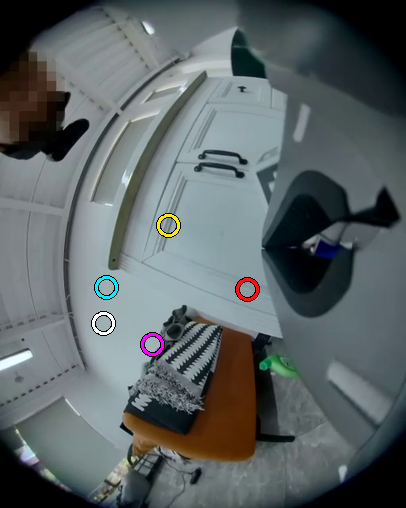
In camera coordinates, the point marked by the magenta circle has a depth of 91 centimeters.
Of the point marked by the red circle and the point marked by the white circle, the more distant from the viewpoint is the point marked by the white circle.
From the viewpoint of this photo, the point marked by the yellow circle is 28 centimeters away.
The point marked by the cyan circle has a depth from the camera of 105 centimeters.
